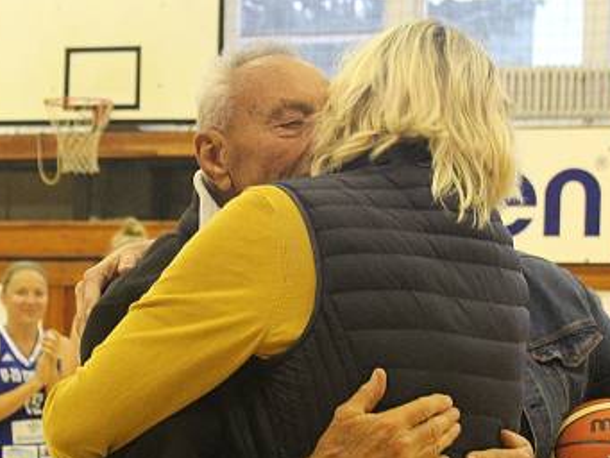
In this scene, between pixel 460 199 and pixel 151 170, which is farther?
pixel 151 170

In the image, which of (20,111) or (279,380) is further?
(20,111)

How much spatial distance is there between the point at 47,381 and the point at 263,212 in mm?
5065

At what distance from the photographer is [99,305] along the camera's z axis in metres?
2.50

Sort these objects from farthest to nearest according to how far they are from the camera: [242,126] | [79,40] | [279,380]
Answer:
[79,40] > [242,126] > [279,380]

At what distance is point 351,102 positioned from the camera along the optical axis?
7.61 feet

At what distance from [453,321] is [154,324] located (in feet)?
1.38

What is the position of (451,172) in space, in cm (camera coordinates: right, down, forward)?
(21, -8, 222)

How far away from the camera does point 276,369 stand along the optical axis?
215cm

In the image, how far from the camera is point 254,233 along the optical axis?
211 cm

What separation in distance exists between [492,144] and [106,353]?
0.64 m

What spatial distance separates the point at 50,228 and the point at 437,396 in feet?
35.6

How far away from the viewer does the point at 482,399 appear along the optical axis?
87.3 inches

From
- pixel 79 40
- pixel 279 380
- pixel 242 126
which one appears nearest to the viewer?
pixel 279 380

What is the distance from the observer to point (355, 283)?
2122mm

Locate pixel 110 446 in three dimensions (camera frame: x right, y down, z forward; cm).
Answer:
(-28, 32, 222)

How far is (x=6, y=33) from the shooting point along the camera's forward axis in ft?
36.7

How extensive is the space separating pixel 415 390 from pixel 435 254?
0.65 feet

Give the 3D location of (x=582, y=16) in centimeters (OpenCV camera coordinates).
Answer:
(229, -176, 1317)

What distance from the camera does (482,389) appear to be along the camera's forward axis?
222 cm

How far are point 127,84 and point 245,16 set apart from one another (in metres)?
3.29

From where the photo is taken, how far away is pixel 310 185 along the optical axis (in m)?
2.18

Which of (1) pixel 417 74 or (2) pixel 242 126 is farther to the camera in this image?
(2) pixel 242 126
